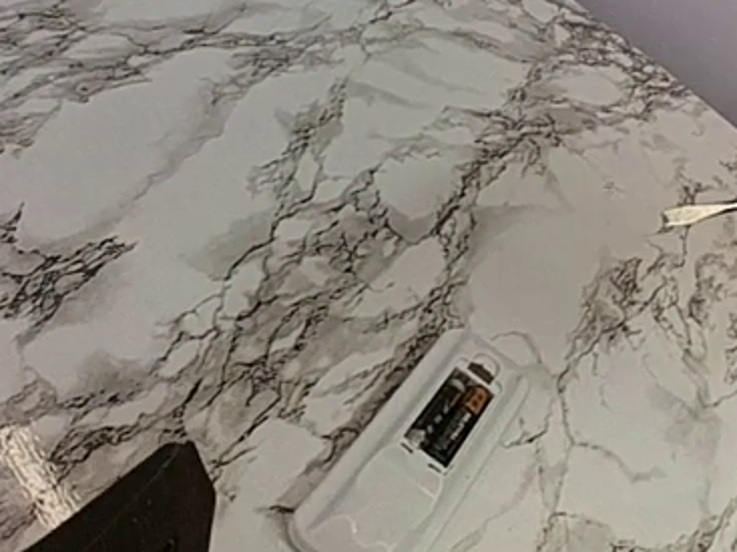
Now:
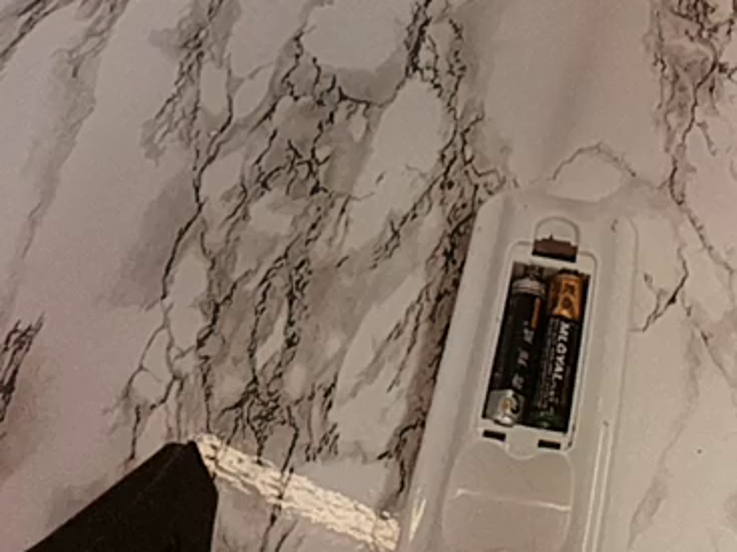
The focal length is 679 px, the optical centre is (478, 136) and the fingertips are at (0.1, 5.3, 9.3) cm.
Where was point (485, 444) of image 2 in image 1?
[400, 449]
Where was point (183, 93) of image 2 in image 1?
[285, 163]
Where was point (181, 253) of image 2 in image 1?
[248, 260]
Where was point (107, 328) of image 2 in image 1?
[179, 276]
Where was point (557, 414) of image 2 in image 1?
[444, 457]
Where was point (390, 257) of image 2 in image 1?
[377, 332]
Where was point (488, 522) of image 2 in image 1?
[382, 492]
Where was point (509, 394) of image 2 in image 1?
[422, 433]
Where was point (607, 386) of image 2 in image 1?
[474, 462]
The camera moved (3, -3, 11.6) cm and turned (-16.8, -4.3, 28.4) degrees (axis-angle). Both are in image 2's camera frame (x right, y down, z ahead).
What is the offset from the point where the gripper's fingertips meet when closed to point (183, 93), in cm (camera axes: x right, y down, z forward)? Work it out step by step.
Same point in image 1: (285, 163)
Lens distortion: too large to triangulate
Depth by eye ≈ 24.9 cm
Right of the camera ≈ -11.5 cm
Down from the camera ≈ -1.7 cm
From the fingertips = (right, down, depth) − fingertips = (-11.5, -1.7, 24.9) − (0.1, 5.3, 9.3) = (-11.6, -7.0, 15.6) cm
If I closed now, would that point be between the fingertips? no
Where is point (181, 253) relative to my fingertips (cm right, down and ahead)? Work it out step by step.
Same point in image 1: (248, 260)
Lens distortion: too large to triangulate
Depth by eye ≈ 20.5 cm
Right of the camera ≈ -9.7 cm
Down from the camera ≈ 3.8 cm
From the fingertips = (right, down, depth) − fingertips = (-9.7, 3.8, 20.5) − (0.1, 5.3, 9.3) = (-9.8, -1.5, 11.2) cm
If I closed now, would that point be between the fingertips? no
